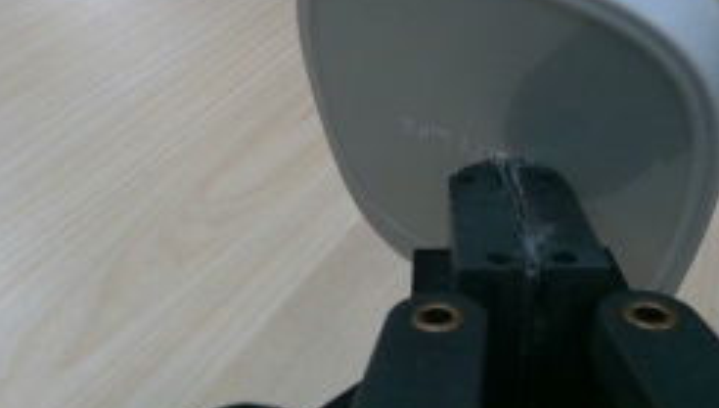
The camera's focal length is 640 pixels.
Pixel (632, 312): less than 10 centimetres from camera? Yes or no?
yes

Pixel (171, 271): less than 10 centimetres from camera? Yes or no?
no

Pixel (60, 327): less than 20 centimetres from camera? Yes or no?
no

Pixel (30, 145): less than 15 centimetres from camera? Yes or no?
no

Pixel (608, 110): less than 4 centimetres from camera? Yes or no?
no

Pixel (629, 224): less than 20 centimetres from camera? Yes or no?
yes

